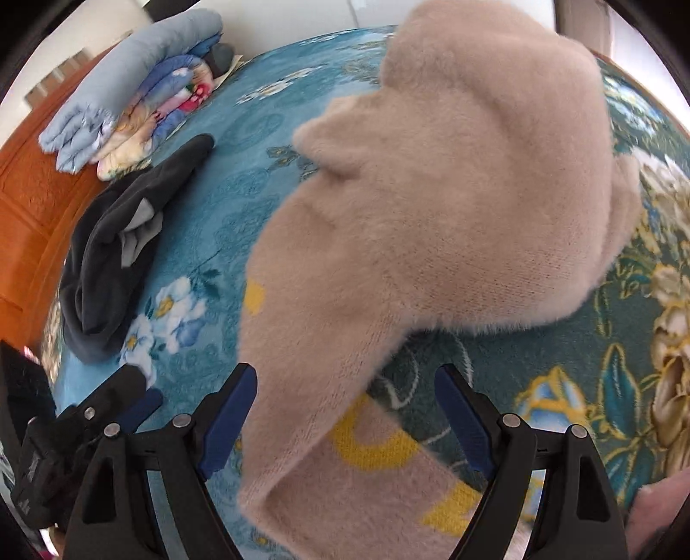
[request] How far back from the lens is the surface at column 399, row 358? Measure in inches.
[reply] 5.3 inches.
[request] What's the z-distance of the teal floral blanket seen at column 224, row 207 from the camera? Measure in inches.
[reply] 9.9 inches.
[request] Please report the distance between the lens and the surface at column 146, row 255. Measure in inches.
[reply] 10.1 inches.
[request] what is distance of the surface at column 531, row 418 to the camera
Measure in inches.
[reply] 3.8 inches.
